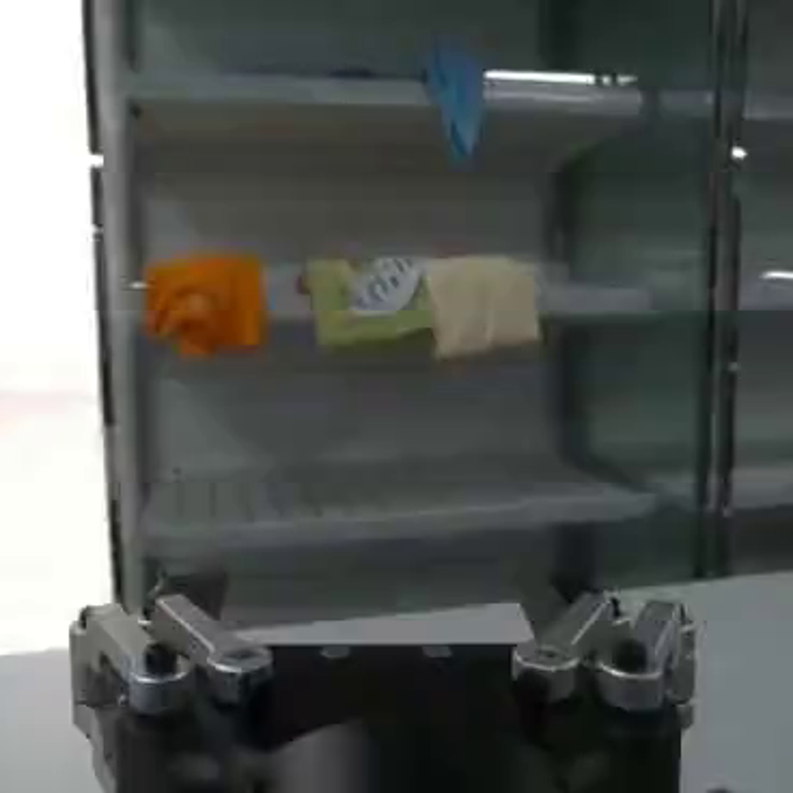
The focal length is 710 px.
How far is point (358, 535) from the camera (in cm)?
116.7
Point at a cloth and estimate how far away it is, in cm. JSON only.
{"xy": [205, 294], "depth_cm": 108.8}
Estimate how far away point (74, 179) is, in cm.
160.9
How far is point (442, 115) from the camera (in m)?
1.176
